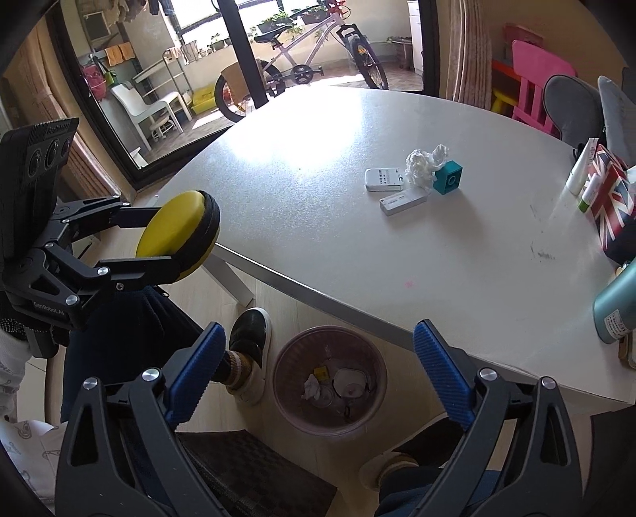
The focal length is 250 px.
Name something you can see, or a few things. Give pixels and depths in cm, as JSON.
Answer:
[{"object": "pink waste bin", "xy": [330, 382], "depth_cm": 55.9}]

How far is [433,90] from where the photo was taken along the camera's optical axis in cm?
118.6

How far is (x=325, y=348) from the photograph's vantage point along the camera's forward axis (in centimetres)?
54.8

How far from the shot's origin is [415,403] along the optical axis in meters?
0.50

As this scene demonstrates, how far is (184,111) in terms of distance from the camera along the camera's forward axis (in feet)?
6.85

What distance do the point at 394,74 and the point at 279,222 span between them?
2426 mm

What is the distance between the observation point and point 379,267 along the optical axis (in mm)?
227

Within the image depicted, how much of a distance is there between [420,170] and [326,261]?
0.15m

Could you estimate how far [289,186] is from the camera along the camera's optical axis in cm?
32.2

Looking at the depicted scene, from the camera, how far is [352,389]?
53.5 cm

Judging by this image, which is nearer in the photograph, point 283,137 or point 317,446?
point 283,137

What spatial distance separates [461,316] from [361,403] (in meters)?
0.45

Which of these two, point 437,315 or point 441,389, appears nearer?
point 441,389

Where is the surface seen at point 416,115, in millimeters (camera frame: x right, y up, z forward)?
(191, 278, 390)

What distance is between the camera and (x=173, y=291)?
855 mm

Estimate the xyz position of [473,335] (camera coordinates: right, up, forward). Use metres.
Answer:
(0.131, -0.066, 0.170)

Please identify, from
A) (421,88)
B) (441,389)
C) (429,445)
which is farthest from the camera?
(421,88)

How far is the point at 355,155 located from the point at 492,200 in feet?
0.67
